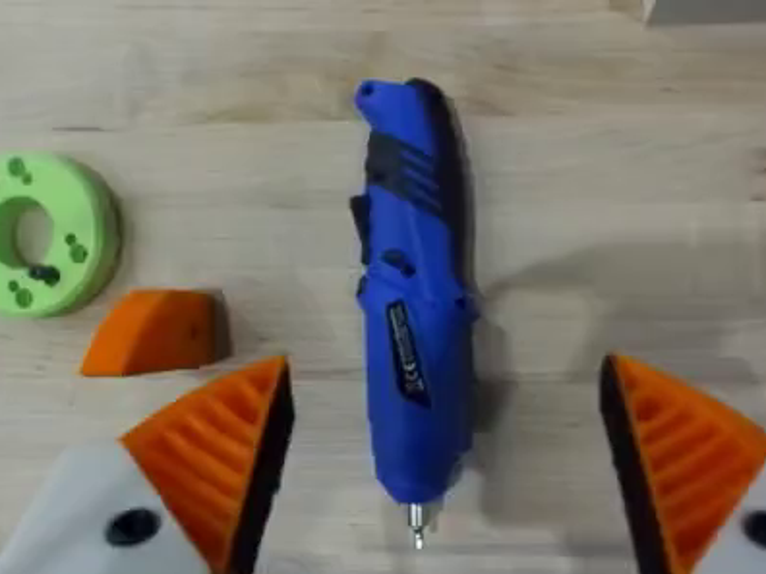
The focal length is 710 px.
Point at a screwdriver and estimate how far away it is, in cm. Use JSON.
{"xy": [409, 288], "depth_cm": 32.7}
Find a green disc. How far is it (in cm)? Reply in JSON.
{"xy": [33, 234], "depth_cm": 39.0}
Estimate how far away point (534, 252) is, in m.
0.362
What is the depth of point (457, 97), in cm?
36.5
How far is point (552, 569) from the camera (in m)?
0.362
